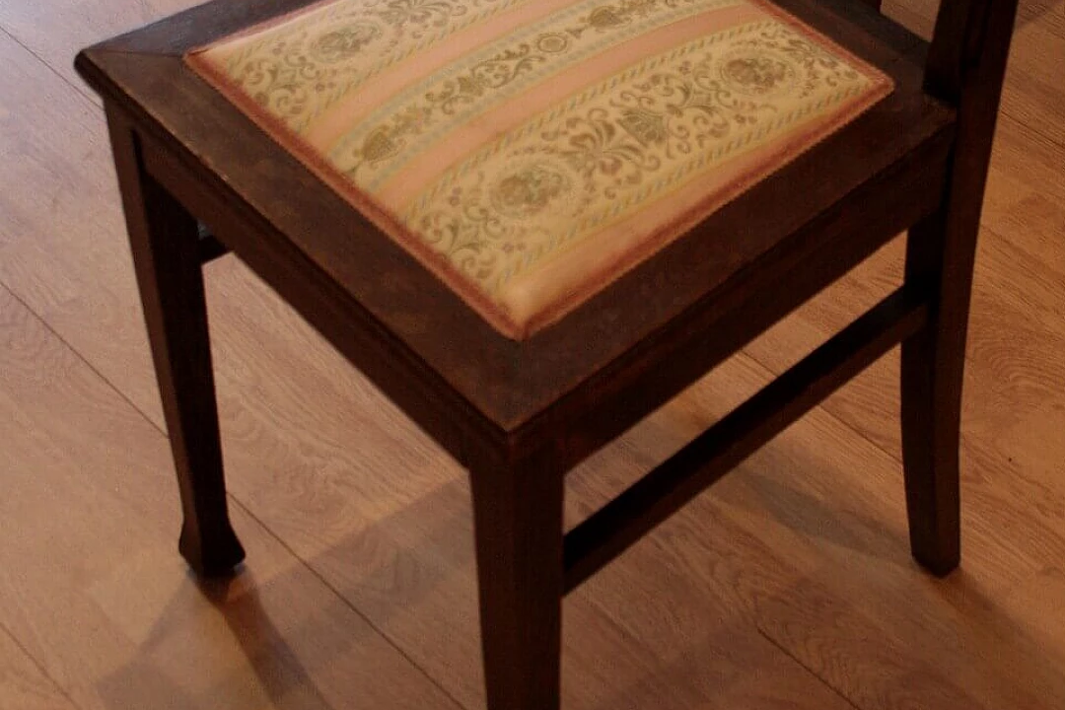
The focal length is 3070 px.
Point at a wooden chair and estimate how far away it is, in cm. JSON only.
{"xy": [628, 19], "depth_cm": 198.4}
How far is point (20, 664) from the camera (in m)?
2.157
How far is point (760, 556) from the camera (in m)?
2.253
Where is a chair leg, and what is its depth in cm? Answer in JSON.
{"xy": [524, 674], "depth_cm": 184.8}
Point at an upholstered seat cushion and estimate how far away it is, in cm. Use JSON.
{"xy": [544, 105], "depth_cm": 191.4}
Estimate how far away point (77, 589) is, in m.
2.209
